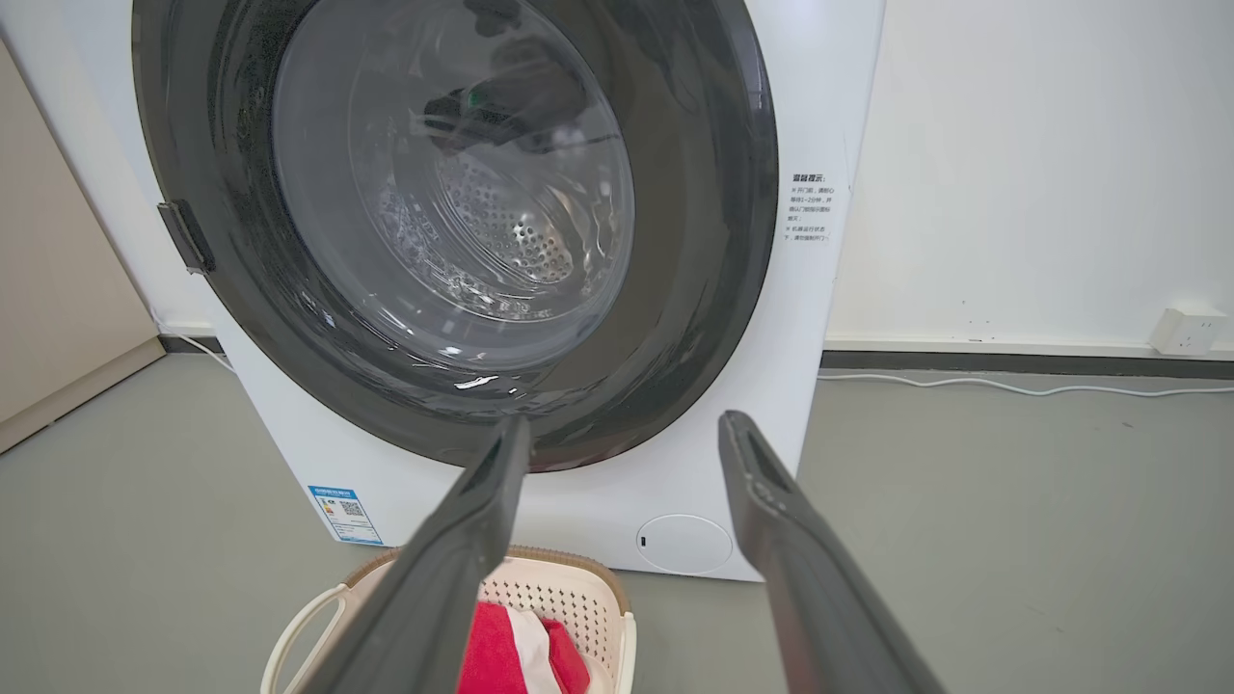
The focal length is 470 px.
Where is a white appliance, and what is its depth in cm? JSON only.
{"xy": [507, 194], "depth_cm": 38.9}
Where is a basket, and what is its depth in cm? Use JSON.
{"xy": [546, 581], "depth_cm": 47.5}
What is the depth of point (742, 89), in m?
0.261
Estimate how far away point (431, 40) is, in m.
0.324
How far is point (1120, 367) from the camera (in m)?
0.820
